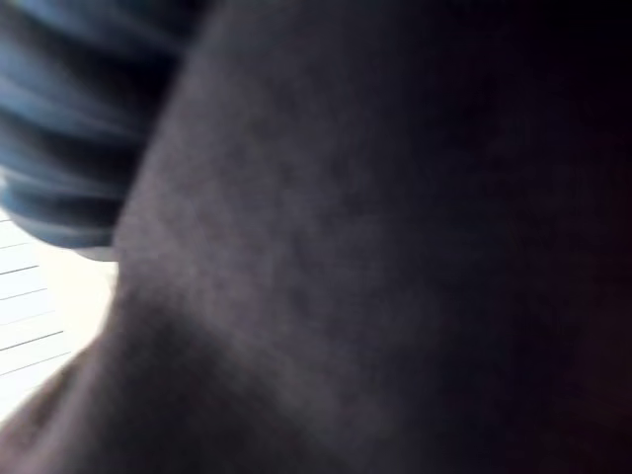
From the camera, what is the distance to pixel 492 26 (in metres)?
0.04

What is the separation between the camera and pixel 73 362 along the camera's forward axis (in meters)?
0.04

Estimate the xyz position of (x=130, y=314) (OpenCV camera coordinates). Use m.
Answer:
(-0.026, 0.009, 0.043)

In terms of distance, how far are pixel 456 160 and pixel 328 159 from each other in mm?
16

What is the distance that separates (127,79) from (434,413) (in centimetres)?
6.0

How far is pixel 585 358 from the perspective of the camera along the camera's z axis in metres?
0.03

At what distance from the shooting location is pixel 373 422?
0.113 feet

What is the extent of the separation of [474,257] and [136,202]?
0.05 m

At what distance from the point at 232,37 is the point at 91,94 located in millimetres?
24

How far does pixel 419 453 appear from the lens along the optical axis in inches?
1.23

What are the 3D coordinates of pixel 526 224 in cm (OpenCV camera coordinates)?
(2.6, -0.3, 3.5)

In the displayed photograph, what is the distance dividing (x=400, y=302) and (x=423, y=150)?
0.02 meters

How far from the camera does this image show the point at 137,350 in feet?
0.13

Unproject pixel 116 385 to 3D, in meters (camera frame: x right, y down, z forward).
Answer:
(-0.024, 0.017, 0.037)

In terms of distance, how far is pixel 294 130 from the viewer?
0.04 meters

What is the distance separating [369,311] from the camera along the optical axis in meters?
0.04

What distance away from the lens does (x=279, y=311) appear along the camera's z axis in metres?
0.04
